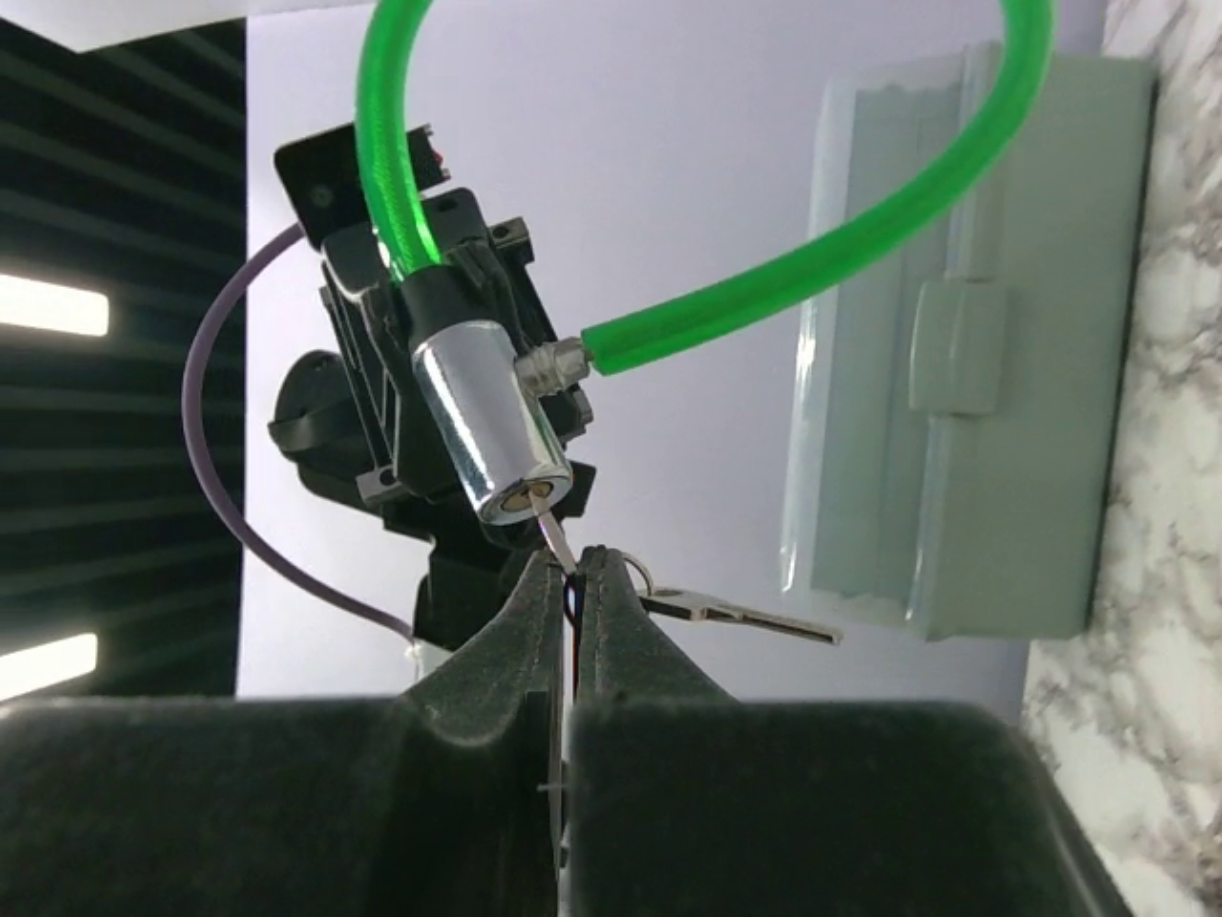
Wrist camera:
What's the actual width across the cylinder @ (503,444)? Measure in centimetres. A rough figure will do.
about 2 cm
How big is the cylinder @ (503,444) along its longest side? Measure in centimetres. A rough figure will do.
about 4 cm
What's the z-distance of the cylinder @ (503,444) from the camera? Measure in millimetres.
about 153 mm
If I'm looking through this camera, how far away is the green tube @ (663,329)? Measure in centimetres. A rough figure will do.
about 15 cm
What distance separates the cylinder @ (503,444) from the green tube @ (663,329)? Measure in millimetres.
about 40 mm
